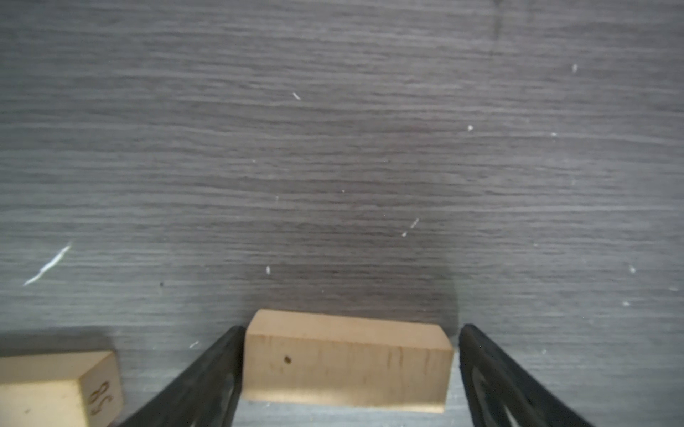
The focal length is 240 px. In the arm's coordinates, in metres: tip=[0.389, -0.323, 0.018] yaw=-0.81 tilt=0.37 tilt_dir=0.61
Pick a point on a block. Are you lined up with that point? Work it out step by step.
Block: pixel (319, 359)
Going straight down, the gripper lands at: (346, 342)
Gap right in the picture ≈ -0.010 m
Gap up in the picture ≈ 0.000 m
Picture right, in the arm's axes = (cos(yaw), sin(yaw)) = (cos(-0.81), sin(-0.81)) = (0.689, -0.724)
Picture up, in the arm's axes = (-sin(yaw), cos(yaw)) = (0.724, 0.689)
Move = gap right · picture right + gap up · picture up = -0.010 · (0.689, -0.724) + 0.000 · (0.724, 0.689) = (-0.007, 0.007) m
Target = tip + move = (0.389, -0.323) + (-0.007, 0.007) = (0.382, -0.316) m
Length of the move = √((-0.007)² + 0.007²) = 0.010 m
Lined up (within 0.02 m)? 0.010 < 0.02, so yes
